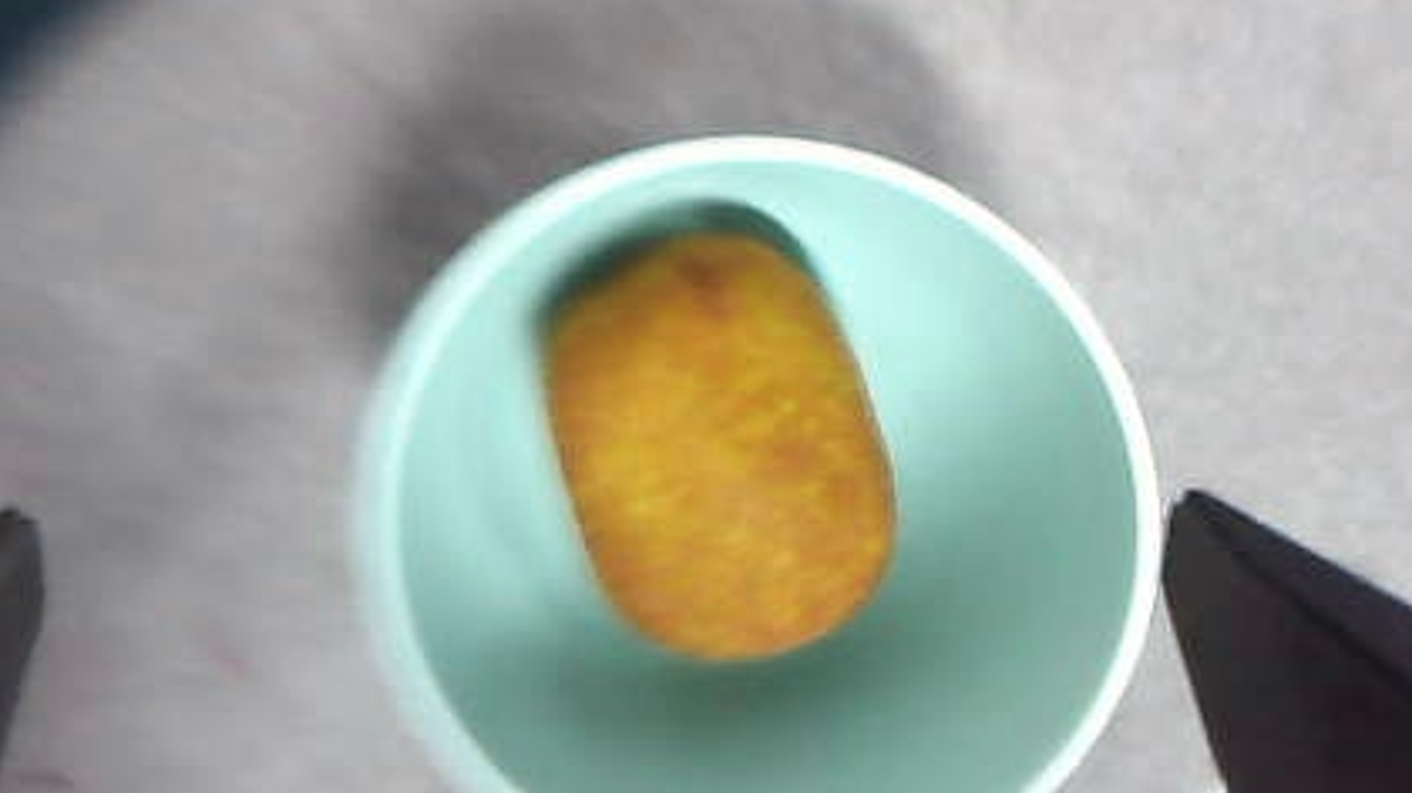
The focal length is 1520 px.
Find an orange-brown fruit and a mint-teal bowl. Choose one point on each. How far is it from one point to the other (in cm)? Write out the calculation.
Orange-brown fruit: pixel (707, 401), depth: about 25.2 cm
Mint-teal bowl: pixel (821, 777), depth: about 26.3 cm
Offset in the image plane: about 6.9 cm
Depth offset = 26.3 - 25.2 = 1.1 cm
Straight-line distance = sqrt(offset in the image plane^2 + depth offset^2) = sqrt(6.9^2 + 1.1^2) = 7.0 cm
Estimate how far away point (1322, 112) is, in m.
0.283
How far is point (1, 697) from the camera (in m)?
0.115
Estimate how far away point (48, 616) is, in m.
0.303
